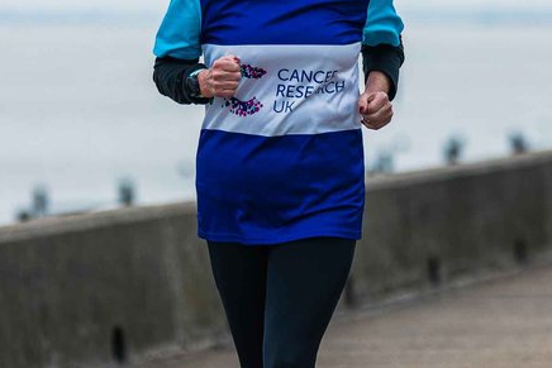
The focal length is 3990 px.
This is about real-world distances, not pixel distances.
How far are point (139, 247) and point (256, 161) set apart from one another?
937 cm

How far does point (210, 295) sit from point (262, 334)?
1008 centimetres

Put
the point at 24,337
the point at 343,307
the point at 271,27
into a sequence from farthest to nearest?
the point at 343,307
the point at 24,337
the point at 271,27

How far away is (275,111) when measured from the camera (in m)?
9.84

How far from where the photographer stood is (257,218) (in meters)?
9.91

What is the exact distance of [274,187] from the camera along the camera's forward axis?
32.3ft

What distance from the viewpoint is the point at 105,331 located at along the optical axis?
18.5 metres

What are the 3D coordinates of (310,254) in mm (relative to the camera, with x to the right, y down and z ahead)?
(86, 175, 9875)

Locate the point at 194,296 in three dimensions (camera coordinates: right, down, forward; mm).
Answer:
(-408, 564, 19958)

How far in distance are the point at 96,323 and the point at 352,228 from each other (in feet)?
27.8

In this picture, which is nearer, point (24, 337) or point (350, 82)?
point (350, 82)

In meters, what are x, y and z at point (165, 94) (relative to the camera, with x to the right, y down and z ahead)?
(-0.28, -0.23, 10.19)

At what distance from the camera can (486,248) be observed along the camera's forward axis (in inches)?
1021

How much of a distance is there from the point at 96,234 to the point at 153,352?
779mm

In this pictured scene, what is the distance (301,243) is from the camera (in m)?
9.86

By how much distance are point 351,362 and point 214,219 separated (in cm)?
880

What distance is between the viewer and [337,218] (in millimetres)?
9894

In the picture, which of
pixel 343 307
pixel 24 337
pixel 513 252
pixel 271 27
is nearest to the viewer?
pixel 271 27

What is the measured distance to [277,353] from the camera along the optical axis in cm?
982

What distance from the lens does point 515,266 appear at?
26.5 m

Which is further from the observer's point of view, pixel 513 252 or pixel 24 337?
pixel 513 252

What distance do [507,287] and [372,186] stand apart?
4.76ft
